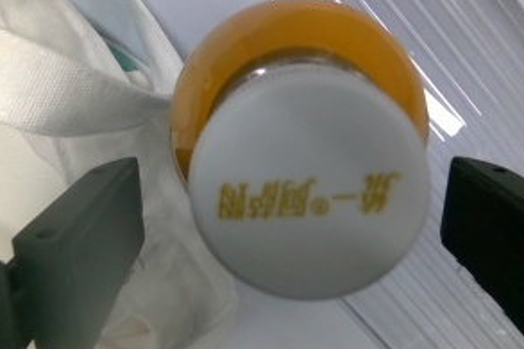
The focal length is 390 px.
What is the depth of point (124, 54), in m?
0.209
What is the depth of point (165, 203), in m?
0.164
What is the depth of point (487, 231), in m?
0.083
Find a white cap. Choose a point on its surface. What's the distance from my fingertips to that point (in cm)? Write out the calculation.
Where the fingertips would meet: pixel (287, 176), depth ~ 11.2 cm
White cap: pixel (308, 169), depth ~ 4.7 cm
Ahead = object depth - fingertip depth = 4.7 - 11.2 = -6.5 cm
Right of the fingertips ~ -0.3 cm
Down from the fingertips ~ -0.5 cm
Total distance = sqrt(ahead**2 + right**2 + down**2) = sqrt((-6.5)**2 + (-0.3)**2 + (-0.5)**2) = 6.5 cm
